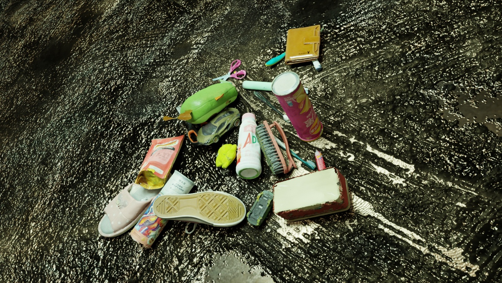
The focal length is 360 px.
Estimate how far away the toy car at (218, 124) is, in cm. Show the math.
Edge pixels: (197, 143), (238, 111)
Real size parallel to the image plane ≈ 15.7 cm
Apparent size = √((238 − 197)² + (143 − 111)²) = 52 px
Distance from the camera = focal length × real size / apparent size = 360 × 15.7 / 52 = 108.7 cm
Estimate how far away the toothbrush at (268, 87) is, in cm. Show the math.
Edge pixels: (242, 84), (309, 89)
Real size parallel to the image plane ≈ 20.3 cm
Apparent size = √((309 − 242)² + (89 − 84)²) = 67 px
Distance from the camera = focal length × real size / apparent size = 360 × 20.3 / 67 = 109.1 cm
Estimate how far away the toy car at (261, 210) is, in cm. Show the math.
Edge pixels: (270, 191), (251, 224)
Real size parallel to the image plane ≈ 9.5 cm
Apparent size = √((270 − 251)² + (224 − 191)²) = 38 px
Distance from the camera = focal length × real size / apparent size = 360 × 9.5 / 38 = 90.0 cm
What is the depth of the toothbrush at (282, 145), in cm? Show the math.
Edge pixels: (275, 139), (315, 168)
Real size parallel to the image plane ≈ 13.3 cm
Apparent size = √((315 − 275)² + (168 − 139)²) = 49 px
Distance from the camera = focal length × real size / apparent size = 360 × 13.3 / 49 = 97.7 cm
